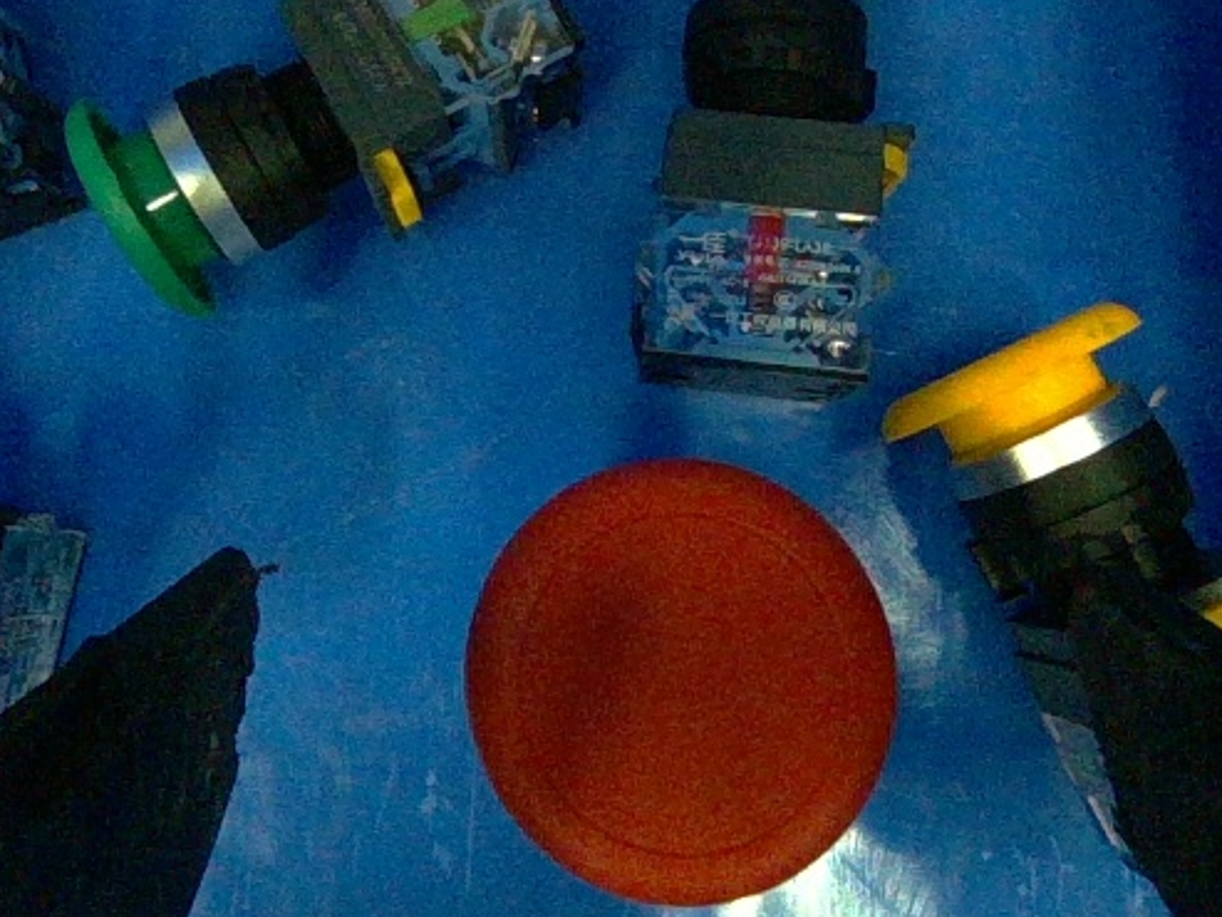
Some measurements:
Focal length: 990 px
[request] How wide is the red button at (x=687, y=690), for grasping purposes (meters)? Just the number.
[reply] 0.038
[request] What depth would a depth sensor at the camera report for the red button at (x=687, y=690) (meters)? Just the number.
[reply] 0.087
